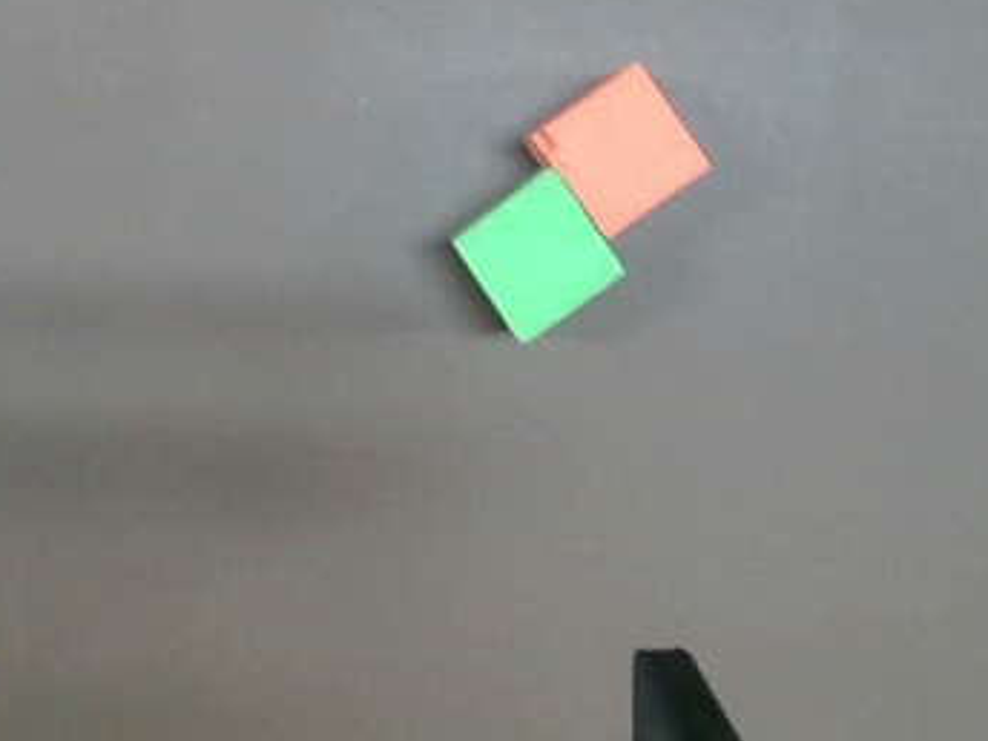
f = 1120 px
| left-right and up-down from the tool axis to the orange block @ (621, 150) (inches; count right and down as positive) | [4.9, -2.8] |
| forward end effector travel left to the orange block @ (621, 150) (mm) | 357 |
